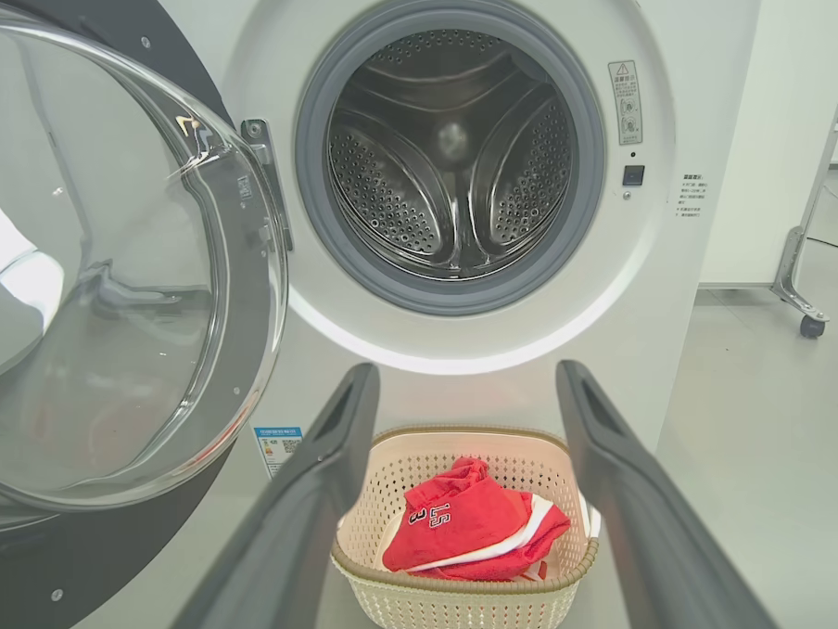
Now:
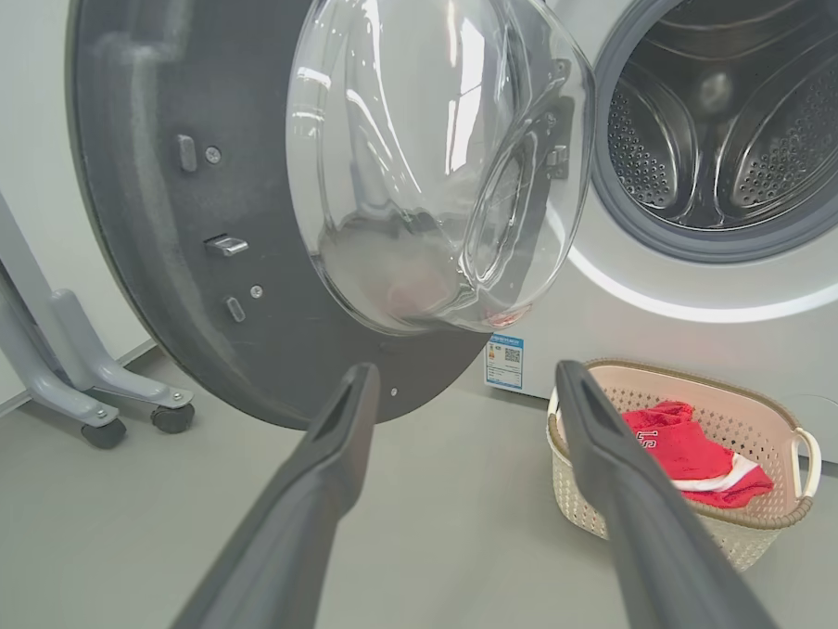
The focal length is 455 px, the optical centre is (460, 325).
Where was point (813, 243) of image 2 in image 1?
[551, 282]
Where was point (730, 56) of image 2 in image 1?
[457, 106]
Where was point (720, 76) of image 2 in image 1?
[454, 126]
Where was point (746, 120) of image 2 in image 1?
[486, 164]
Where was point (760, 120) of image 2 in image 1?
[498, 163]
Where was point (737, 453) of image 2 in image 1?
[535, 493]
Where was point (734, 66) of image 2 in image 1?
[464, 115]
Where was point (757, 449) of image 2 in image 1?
[552, 484]
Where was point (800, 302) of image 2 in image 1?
[554, 338]
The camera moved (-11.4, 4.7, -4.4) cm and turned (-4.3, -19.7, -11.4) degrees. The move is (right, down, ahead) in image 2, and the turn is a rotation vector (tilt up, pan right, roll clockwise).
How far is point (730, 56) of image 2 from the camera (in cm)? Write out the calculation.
Same point in image 1: (457, 106)
Lens distortion: too large to triangulate
Depth ≈ 70.3 cm
